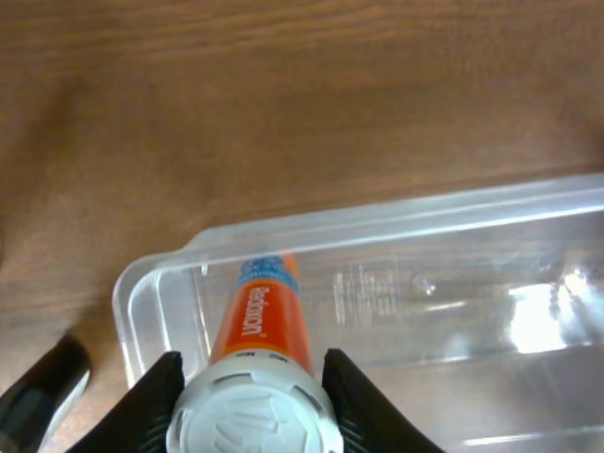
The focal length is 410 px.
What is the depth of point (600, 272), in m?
0.259
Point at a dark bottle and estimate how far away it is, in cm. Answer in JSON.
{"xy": [20, 423], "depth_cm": 21.4}
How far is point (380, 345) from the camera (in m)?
0.274
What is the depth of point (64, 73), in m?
0.247
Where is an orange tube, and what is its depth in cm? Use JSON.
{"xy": [263, 326], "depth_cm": 10.2}
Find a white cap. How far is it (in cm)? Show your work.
Pixel: (252, 407)
Edges: (176, 403), (330, 403)
Size in the image = 330 − 176 = 154 px
Real size ≈ 3.0 cm
Distance from the camera = focal length × real size ÷ size in the image = 410 × 3.0 ÷ 154 = 8.0 cm
